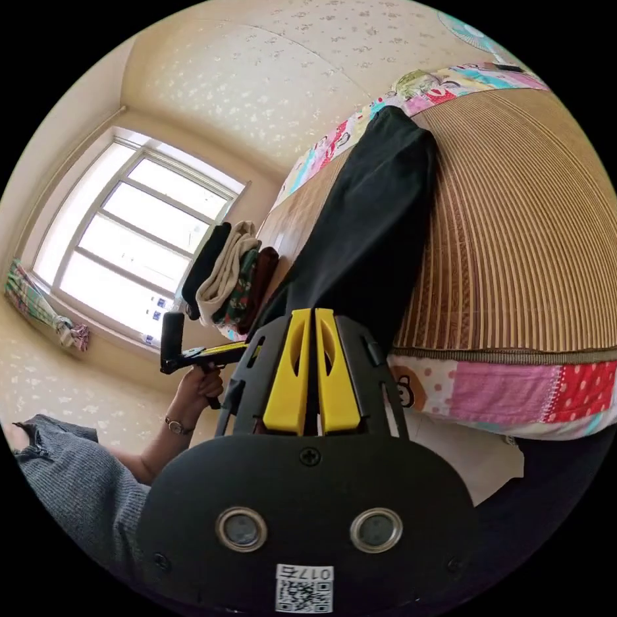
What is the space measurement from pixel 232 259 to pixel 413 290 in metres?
0.528

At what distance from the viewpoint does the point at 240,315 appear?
0.578 m

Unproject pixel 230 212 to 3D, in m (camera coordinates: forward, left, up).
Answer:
(1.537, 0.739, 0.911)

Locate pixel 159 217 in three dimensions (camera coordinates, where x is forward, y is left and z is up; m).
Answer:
(1.301, 1.416, 0.874)

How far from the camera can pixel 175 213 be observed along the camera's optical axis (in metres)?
1.390

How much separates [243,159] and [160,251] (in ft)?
4.161

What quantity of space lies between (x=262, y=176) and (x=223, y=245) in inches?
66.21

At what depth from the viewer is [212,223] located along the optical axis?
1565 millimetres

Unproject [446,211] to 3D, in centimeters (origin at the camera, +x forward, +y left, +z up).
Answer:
(20.5, -19.9, 14.2)

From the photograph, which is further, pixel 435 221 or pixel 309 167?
pixel 309 167

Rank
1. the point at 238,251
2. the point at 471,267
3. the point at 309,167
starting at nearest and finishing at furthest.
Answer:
the point at 471,267 → the point at 238,251 → the point at 309,167

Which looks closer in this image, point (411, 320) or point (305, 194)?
point (411, 320)

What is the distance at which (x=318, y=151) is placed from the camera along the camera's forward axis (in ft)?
3.337

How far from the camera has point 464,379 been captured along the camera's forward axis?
0.132 metres

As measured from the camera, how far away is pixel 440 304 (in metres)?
0.178

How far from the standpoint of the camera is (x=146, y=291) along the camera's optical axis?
4.055 feet

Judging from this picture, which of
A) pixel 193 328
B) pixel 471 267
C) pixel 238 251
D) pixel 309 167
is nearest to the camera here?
pixel 471 267

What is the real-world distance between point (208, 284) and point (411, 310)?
20.12 inches

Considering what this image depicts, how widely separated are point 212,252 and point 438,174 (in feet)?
2.025

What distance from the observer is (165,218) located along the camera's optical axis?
1.338 metres

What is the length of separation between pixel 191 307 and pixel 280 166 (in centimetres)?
177.4

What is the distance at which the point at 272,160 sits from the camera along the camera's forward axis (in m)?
1.506
